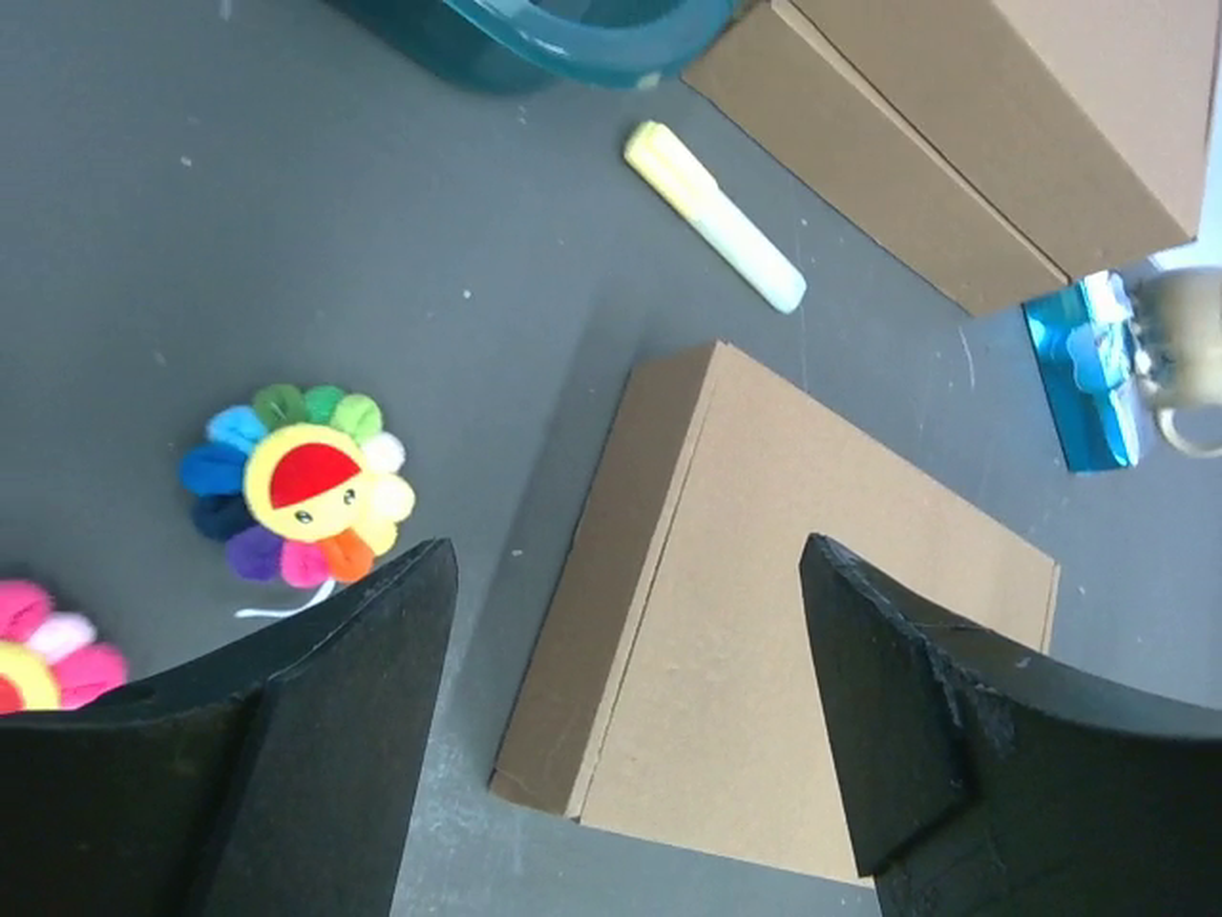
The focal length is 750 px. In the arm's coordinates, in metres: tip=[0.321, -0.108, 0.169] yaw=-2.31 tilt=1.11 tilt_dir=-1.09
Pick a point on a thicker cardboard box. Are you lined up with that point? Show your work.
Thicker cardboard box: pixel (774, 75)
Spot straight below the gripper: (393, 557)
Gap right in the image ≈ 0.157 m
Gap up in the image ≈ 0.228 m
Image right, in the arm's axes = (cos(yaw), sin(yaw)) = (cos(-2.31), sin(-2.31)) = (-0.674, -0.739)
Image up, in the arm's axes = (-sin(yaw), cos(yaw)) = (0.739, -0.674)
Move = gap right × image right + gap up × image up = 0.157 × (-0.674, -0.739) + 0.228 × (0.739, -0.674) = (0.063, -0.270) m
Goal = tip + move = (0.321, -0.108) + (0.063, -0.270) = (0.384, -0.378) m
Distance to move = √(0.063² + (-0.270)²) = 0.277 m
Lined up (within 0.02 m)? 0.277 ≥ 0.02, so no
